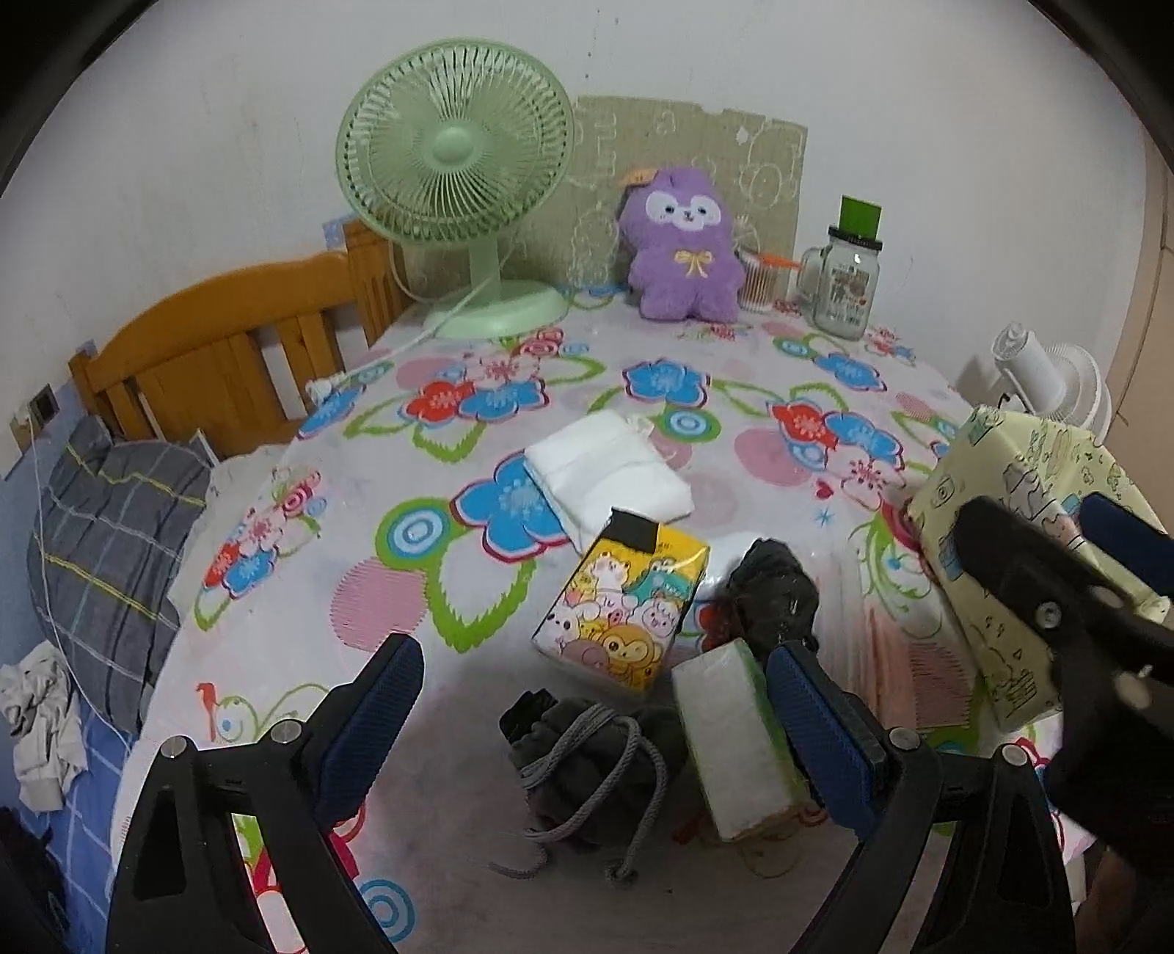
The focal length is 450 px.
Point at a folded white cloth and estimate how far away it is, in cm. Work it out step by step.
Position in the image: (610, 470)
Opposite edges: (556, 513), (656, 450)
Size in pixels = sqrt((656 - 556)**2 + (513 - 450)**2) = 118 px
True size ~ 6.8 cm
Distance = focal length * true size / size in pixels = 450 * 6.8 / 118 = 25.9 cm
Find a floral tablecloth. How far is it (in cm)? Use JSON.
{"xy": [441, 441], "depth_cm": 31.1}
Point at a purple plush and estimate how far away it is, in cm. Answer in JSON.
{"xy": [683, 243], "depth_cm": 43.3}
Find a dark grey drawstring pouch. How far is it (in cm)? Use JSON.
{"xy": [595, 756], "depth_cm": 13.0}
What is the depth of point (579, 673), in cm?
16.9
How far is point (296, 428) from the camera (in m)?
0.672
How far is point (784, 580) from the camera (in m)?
0.161
